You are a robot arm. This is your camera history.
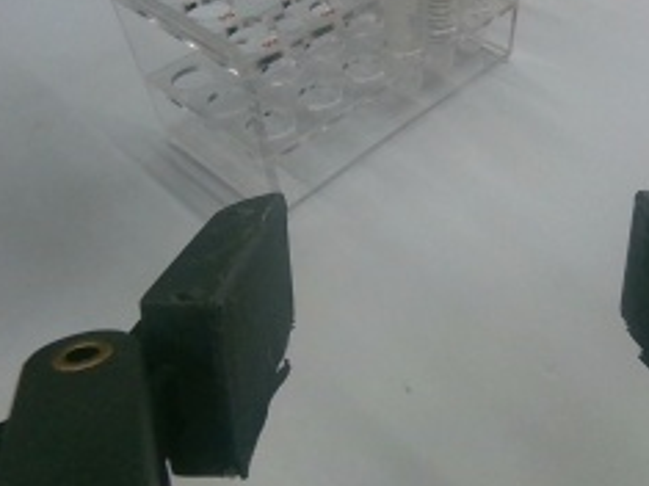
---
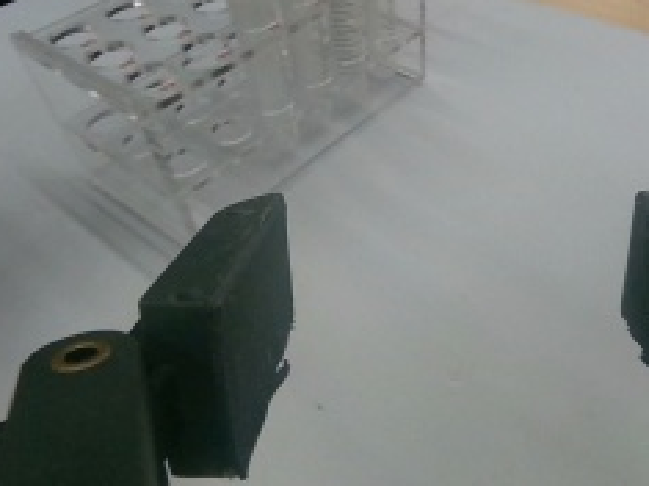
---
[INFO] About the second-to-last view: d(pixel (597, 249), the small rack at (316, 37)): 12.7 cm
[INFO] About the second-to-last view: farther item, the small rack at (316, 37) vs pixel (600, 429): the small rack at (316, 37)
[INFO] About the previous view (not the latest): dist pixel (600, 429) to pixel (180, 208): 17.7 cm
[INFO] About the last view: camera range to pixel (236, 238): 9.1 cm
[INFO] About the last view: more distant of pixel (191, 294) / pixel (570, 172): pixel (570, 172)
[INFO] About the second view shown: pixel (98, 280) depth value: 25.3 cm
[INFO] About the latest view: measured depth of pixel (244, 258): 8.6 cm
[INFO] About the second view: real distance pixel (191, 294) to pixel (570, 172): 22.2 cm
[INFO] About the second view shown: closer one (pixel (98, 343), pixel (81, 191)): pixel (98, 343)
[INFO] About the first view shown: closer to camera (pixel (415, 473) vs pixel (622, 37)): pixel (415, 473)
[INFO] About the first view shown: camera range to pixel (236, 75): 19.4 cm
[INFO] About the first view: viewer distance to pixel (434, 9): 25.2 cm
